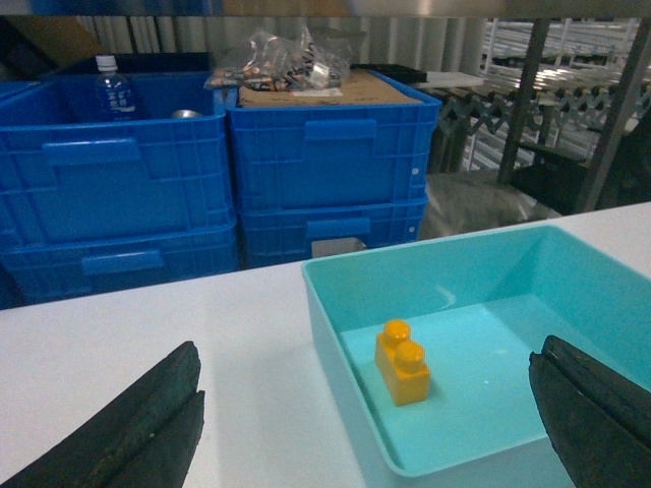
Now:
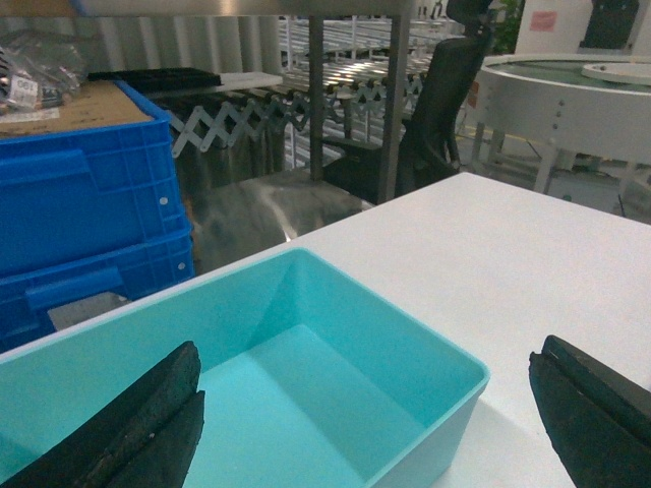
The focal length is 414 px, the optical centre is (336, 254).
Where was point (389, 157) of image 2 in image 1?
[598, 168]
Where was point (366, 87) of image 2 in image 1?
[572, 96]
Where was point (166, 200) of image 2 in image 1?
[417, 171]
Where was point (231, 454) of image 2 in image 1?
[480, 372]
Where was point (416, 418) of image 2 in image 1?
out of view
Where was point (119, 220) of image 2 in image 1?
[380, 181]
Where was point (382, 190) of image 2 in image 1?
[581, 201]
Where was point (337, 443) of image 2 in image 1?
hidden
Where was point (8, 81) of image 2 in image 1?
[312, 65]
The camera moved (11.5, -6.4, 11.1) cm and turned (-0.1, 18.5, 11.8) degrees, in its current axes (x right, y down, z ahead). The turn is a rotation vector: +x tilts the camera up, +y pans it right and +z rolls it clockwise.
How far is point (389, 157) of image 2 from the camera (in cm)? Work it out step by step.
Same point in image 1: (598, 168)
Lens distortion: small
Corrected for the turn = (598, 168) rotated by (0.1, -18.5, -11.8) degrees = (420, 145)
Disparity in x = 420 - 389 = 31 px
Pixels from centre = 420 - 336 = 84 px
Depth = (focal length * move right - pixels from centre * move ahead) / disparity = (414 * 11.5 - 84 * 11.1) / 31 = (4761 - 932.4) / 31 = 3828.6 / 31 = 123.5 cm
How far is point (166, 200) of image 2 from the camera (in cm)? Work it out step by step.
Same point in image 1: (417, 171)
Lens distortion: small
Corrected for the turn = (417, 171) rotated by (0.1, -18.5, -11.8) degrees = (264, 170)
Disparity in x = 264 - 166 = 98 px
Pixels from centre = 264 - 336 = -72 px
Depth = (focal length * move right - pixels from centre * move ahead) / disparity = (414 * 11.5 - (-72) * 11.1) / 98 = (4761 - (-799.2)) / 98 = 5560.2 / 98 = 56.7 cm
